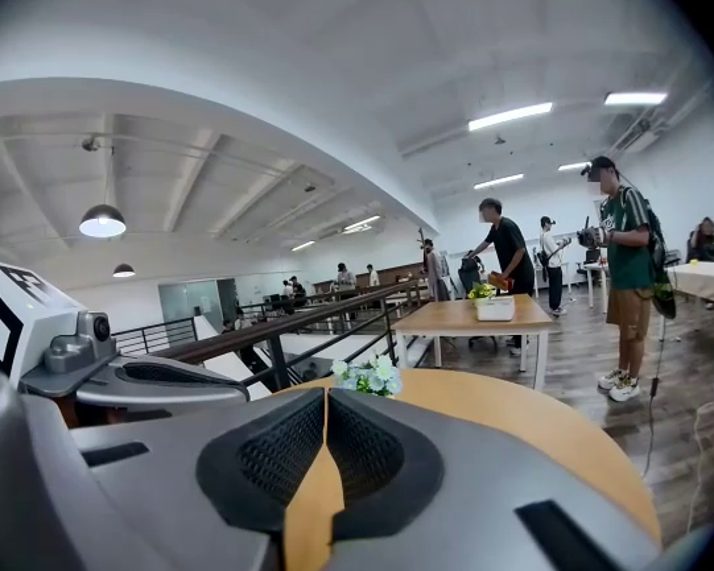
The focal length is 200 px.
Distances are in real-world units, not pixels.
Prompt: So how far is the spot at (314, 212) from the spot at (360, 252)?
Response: 186.9 cm

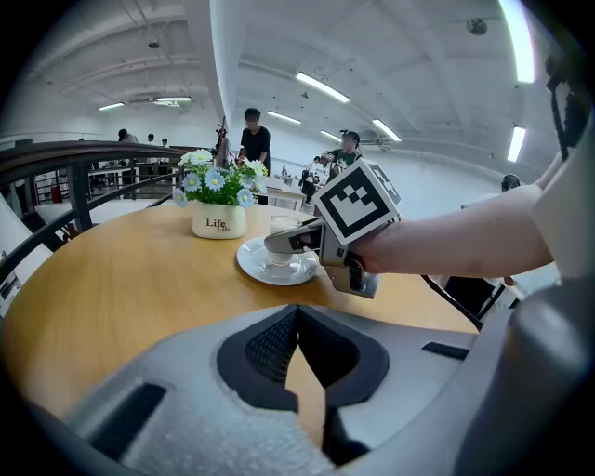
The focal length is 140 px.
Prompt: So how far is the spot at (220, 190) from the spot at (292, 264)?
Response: 19.3 cm

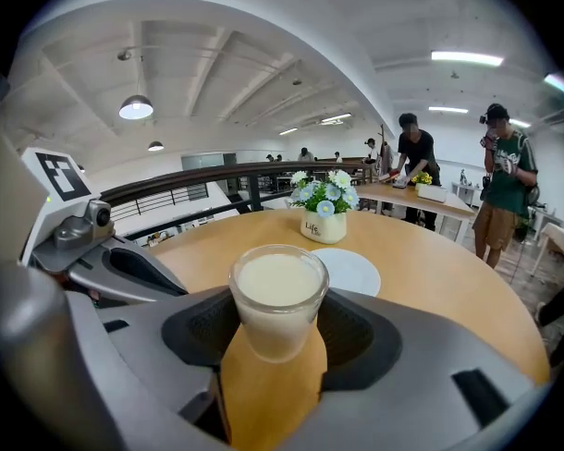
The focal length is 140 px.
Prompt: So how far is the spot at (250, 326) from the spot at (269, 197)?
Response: 88.8 cm

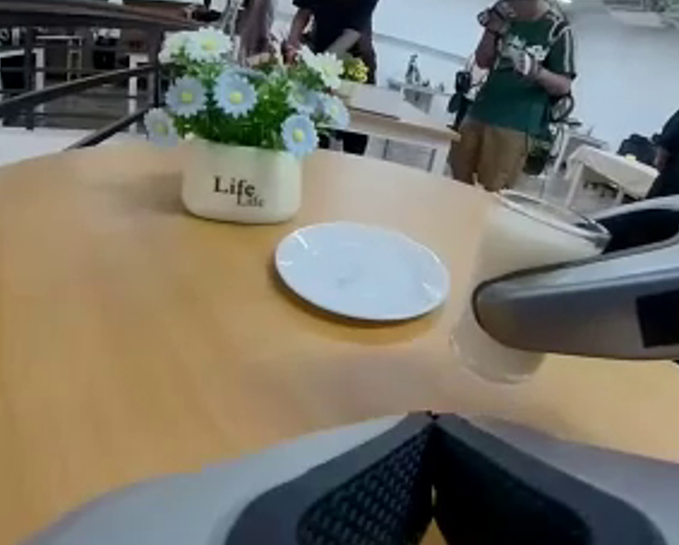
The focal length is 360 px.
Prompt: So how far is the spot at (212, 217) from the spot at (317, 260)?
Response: 12.8 cm

